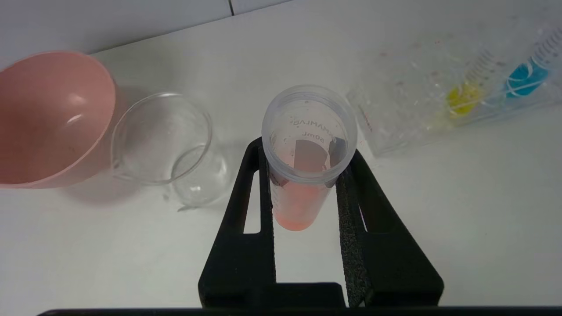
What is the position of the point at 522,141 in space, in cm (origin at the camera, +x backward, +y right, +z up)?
(-32.2, 28.1, 1.7)

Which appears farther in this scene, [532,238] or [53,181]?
[532,238]

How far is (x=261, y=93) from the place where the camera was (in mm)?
361

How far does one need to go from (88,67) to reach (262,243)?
32.7cm

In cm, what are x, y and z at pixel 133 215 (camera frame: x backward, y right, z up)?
(-31.4, -16.1, -6.6)

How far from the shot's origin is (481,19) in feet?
1.268

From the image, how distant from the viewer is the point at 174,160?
33.2 centimetres

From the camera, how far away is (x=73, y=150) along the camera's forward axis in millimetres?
333

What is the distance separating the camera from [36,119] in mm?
325

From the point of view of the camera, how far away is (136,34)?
0.389 metres

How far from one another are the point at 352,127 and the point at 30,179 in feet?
1.119

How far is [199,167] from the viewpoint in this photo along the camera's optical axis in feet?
1.071

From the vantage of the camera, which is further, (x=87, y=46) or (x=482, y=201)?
(x=87, y=46)

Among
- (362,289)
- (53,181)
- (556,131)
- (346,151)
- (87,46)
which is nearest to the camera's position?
(362,289)

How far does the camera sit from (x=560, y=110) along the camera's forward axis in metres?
0.333

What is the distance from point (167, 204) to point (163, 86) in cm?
15.9

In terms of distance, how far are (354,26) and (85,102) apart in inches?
14.36

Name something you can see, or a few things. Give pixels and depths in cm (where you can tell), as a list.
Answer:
- pink round bowl [48, 118]: 33.3 cm
- beaker [163, 140]
- tube [298, 206]
